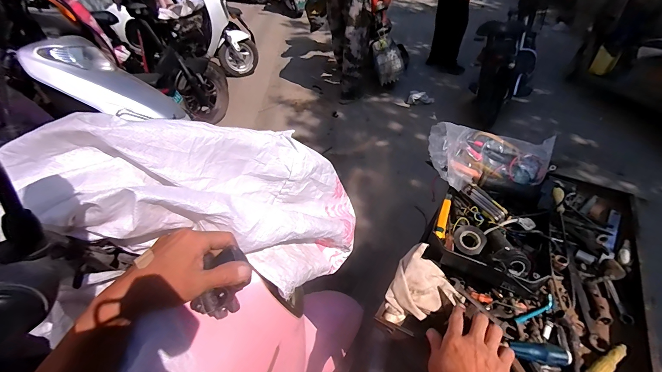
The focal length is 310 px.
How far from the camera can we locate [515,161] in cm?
69.9

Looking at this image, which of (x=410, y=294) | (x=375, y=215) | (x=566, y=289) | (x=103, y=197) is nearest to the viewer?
(x=103, y=197)

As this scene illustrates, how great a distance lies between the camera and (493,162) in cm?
71.4

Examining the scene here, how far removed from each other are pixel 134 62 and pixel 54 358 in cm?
250.1

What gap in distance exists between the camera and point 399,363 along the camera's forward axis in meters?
0.790

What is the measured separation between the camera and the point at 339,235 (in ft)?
1.842

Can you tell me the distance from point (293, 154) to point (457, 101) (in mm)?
2561

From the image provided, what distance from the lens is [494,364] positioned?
422mm

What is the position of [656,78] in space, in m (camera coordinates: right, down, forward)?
(1.977, -0.650, 1.887)

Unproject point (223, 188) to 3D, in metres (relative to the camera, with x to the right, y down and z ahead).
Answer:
(-0.155, 0.004, 0.450)

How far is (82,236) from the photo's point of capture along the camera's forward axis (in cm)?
34.8

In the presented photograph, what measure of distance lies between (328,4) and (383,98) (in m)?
0.815

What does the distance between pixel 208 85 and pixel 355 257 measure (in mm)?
1611

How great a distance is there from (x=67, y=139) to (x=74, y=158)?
3.1cm

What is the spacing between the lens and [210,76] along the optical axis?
2.167m

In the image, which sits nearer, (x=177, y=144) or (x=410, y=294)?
(x=177, y=144)

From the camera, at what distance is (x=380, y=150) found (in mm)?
2086

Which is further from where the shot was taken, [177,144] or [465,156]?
[465,156]

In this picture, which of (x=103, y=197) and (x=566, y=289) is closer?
(x=103, y=197)

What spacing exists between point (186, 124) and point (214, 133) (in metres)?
0.035

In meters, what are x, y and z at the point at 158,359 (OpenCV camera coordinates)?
(-0.204, 0.206, 0.369)

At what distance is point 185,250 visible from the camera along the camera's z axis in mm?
347

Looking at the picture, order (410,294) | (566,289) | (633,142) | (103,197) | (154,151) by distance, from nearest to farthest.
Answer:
(103,197), (154,151), (410,294), (566,289), (633,142)
